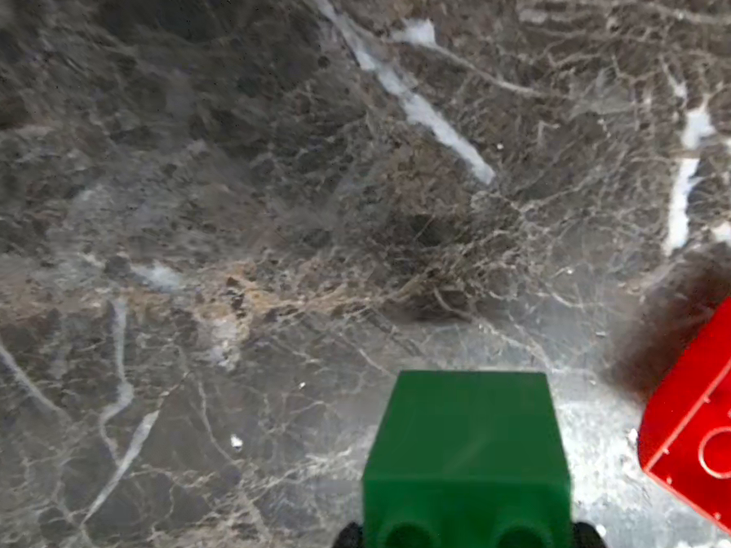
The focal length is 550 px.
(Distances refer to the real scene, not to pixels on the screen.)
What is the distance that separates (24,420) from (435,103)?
0.510 feet

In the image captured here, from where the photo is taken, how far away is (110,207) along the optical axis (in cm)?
17.2

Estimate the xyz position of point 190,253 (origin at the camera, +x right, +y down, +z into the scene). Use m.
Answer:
(-0.049, -0.006, 0.170)

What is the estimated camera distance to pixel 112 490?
19.2 cm

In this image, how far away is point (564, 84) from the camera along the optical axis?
0.139 m

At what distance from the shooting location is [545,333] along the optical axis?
15.5cm

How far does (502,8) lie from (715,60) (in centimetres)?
5.9

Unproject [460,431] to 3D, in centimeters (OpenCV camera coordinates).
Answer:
(1.7, 2.5, 9.3)

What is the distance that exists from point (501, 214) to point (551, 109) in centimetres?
3.0

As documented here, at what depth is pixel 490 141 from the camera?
0.481 ft

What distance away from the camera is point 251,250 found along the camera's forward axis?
0.547 feet

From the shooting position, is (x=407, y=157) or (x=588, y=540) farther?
(x=407, y=157)

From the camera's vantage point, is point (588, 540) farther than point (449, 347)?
No

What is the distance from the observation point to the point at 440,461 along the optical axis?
0.085 m

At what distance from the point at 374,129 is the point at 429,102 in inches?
0.66

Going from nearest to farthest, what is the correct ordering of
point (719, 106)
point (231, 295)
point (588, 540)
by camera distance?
1. point (588, 540)
2. point (719, 106)
3. point (231, 295)

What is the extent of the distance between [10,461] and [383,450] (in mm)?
157

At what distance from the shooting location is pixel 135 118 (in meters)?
0.165

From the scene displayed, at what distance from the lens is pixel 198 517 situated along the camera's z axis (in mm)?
189

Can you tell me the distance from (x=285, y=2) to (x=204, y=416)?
0.381 feet

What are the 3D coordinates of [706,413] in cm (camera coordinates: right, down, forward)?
(8.8, 3.4, 13.2)

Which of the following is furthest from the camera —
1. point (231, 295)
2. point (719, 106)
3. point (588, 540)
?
point (231, 295)

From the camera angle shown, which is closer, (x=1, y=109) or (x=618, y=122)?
(x=618, y=122)
